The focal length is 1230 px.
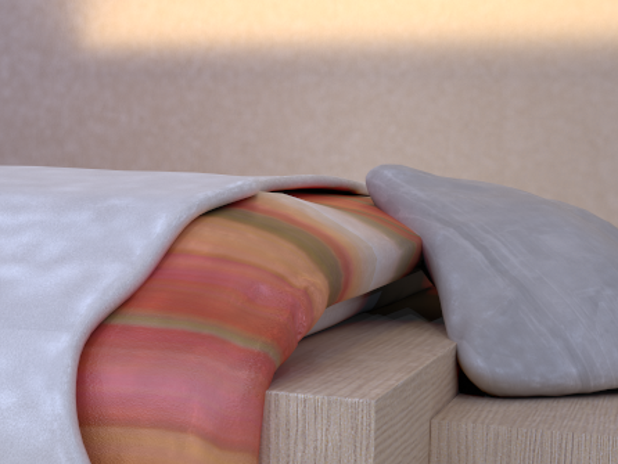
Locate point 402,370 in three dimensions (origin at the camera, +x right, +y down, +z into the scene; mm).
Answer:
(78, 116, 1035)

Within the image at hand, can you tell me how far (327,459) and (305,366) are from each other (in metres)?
0.15

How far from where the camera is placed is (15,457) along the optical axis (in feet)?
2.95

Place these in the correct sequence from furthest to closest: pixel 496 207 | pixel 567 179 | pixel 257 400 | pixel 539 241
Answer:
pixel 567 179
pixel 496 207
pixel 539 241
pixel 257 400

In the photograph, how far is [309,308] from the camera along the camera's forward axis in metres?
1.01

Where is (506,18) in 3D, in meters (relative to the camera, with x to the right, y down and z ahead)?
(0.63, -0.68, 3.93)

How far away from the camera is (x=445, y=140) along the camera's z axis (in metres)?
4.00

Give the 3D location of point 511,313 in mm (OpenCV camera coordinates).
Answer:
(206, 83, 1251)

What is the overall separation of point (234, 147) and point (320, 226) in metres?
3.07

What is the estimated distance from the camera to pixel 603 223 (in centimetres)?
158

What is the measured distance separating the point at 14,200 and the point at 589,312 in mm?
585

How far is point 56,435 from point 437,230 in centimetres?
62

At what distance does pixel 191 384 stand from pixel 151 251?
0.50 ft

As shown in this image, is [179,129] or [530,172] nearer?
[530,172]

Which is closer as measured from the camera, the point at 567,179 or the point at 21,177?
the point at 21,177

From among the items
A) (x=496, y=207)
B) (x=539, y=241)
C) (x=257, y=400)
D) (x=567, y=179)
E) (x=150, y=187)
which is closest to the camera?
(x=257, y=400)

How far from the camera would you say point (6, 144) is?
176 inches

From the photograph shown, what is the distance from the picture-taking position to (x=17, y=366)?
923mm

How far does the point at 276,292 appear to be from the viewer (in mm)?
991

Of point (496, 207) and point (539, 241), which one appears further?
point (496, 207)

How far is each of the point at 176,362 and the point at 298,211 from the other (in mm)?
309

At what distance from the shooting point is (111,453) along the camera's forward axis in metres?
0.92

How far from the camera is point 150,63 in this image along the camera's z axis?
4.29 metres
